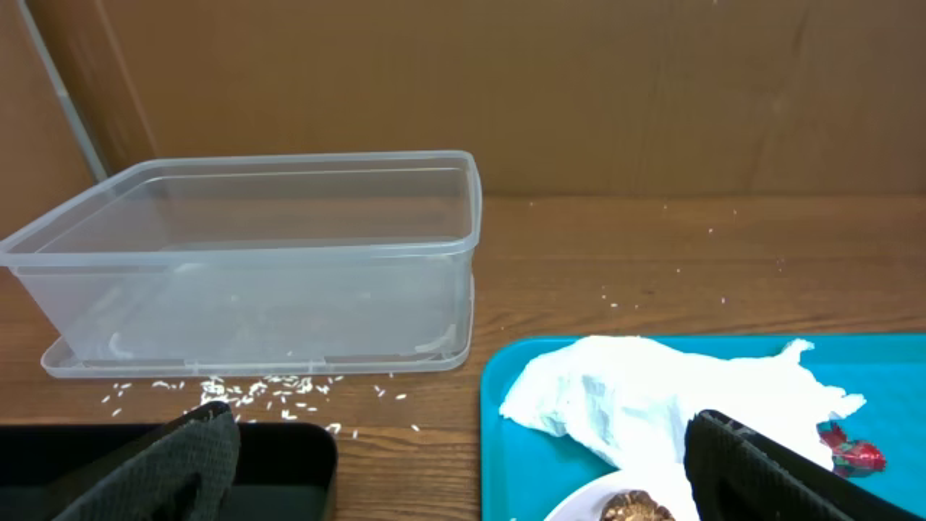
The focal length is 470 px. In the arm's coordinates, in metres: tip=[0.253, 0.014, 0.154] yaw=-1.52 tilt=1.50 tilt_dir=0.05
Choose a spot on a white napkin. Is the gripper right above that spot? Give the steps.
White napkin: pixel (612, 391)
Going straight down, the gripper lands: below the image
Gap right in the image: about 0.083 m
Gap up in the image: about 0.127 m
Image right, in the arm's axes = (cos(yaw), sin(yaw)) = (cos(-1.52), sin(-1.52)) = (0.051, -0.999)
Image up, in the arm's axes = (-sin(yaw), cos(yaw)) = (0.999, 0.051)
Move = gap right * image right + gap up * image up = 0.083 * (0.051, -0.999) + 0.127 * (0.999, 0.051) = (0.131, -0.076) m
Target = tip + move = (0.253, 0.014) + (0.131, -0.076) = (0.384, -0.062) m
Distance to move = sqrt(0.131^2 + (-0.076)^2) = 0.151 m
Lined up (within 0.02 m)? 0.151 >= 0.02, so no
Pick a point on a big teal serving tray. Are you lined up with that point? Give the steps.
Big teal serving tray: pixel (538, 465)
Going straight down, the gripper lands: below the image
Gap right in the image: about 0.042 m
Gap up in the image: about 0.108 m
Image right, in the arm's axes = (cos(yaw), sin(yaw)) = (cos(-1.52), sin(-1.52)) = (0.051, -0.999)
Image up, in the arm's axes = (-sin(yaw), cos(yaw)) = (0.999, 0.051)
Move = gap right * image right + gap up * image up = 0.042 * (0.051, -0.999) + 0.108 * (0.999, 0.051) = (0.110, -0.036) m
Target = tip + move = (0.253, 0.014) + (0.110, -0.036) = (0.363, -0.022) m
Distance to move = sqrt(0.110^2 + (-0.036)^2) = 0.116 m
Lined up (within 0.02 m)? 0.116 >= 0.02, so no
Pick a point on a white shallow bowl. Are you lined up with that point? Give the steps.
White shallow bowl: pixel (663, 482)
Going straight down, the gripper lands: below the image
Gap right in the image: about 0.101 m
Gap up in the image: about 0.085 m
Image right, in the arm's axes = (cos(yaw), sin(yaw)) = (cos(-1.52), sin(-1.52)) = (0.051, -0.999)
Image up, in the arm's axes = (-sin(yaw), cos(yaw)) = (0.999, 0.051)
Move = gap right * image right + gap up * image up = 0.101 * (0.051, -0.999) + 0.085 * (0.999, 0.051) = (0.090, -0.097) m
Target = tip + move = (0.253, 0.014) + (0.090, -0.097) = (0.343, -0.083) m
Distance to move = sqrt(0.090^2 + (-0.097)^2) = 0.132 m
Lined up (within 0.02 m)? 0.132 >= 0.02, so no
